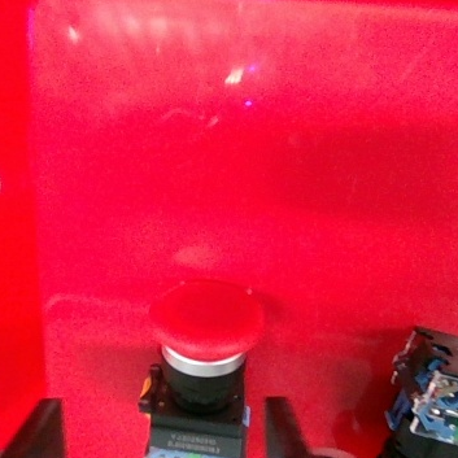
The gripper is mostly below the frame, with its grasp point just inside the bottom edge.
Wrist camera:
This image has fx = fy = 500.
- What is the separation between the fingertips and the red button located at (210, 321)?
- Approximately 4.2 cm
